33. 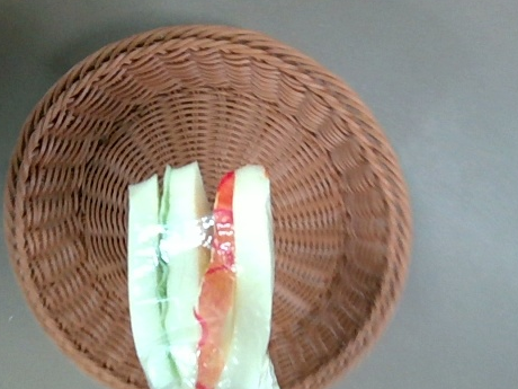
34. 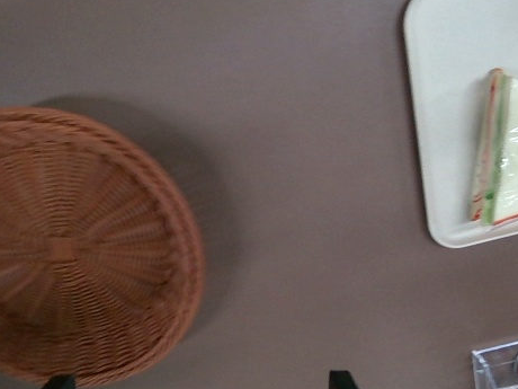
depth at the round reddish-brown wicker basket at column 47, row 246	454 mm
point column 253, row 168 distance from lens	453 mm
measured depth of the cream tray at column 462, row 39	422 mm
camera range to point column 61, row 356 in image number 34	471 mm
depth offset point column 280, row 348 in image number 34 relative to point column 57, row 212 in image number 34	71 mm
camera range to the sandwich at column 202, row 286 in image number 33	121 mm
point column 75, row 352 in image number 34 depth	474 mm
